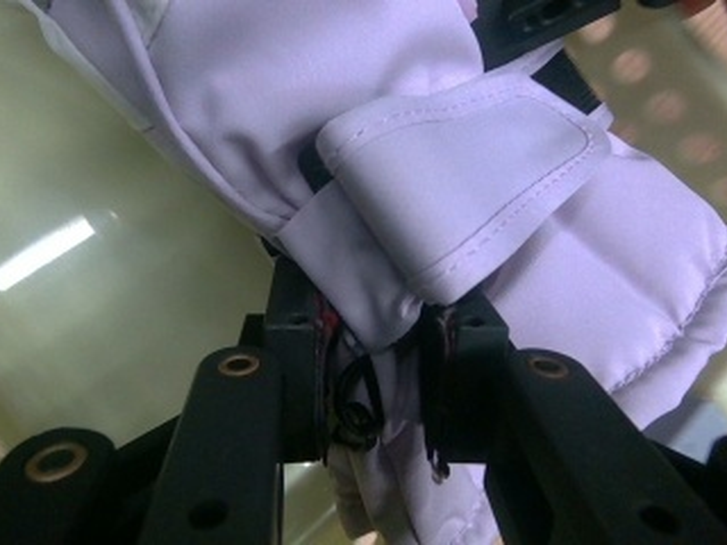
I want the depth gap: how far behind the point at column 239, row 369 is the point at column 128, row 262?

The point at column 128, row 262 sits deeper in the scene than the point at column 239, row 369, by 83 mm.

Quick one: depth of the point at column 689, row 262?

The point at column 689, row 262 appears at a camera distance of 116 mm.

Which of the two, the point at column 564, row 241 or the point at column 146, row 273, is further from the camera?

Out of the point at column 564, row 241 and the point at column 146, row 273, the one further from the camera is the point at column 146, row 273.

Estimate the distance from the camera to the point at column 339, row 269.

Relative to the camera, the point at column 339, row 269 sits at a depth of 86 mm.

